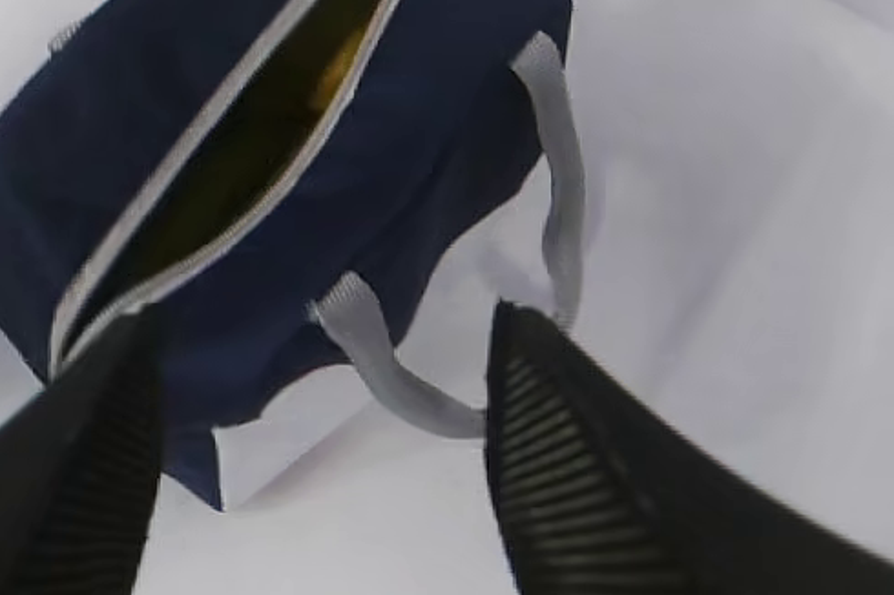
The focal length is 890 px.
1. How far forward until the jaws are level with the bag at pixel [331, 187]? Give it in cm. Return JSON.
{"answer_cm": 16.4}
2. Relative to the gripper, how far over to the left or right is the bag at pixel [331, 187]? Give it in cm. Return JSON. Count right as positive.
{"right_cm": 0.6}
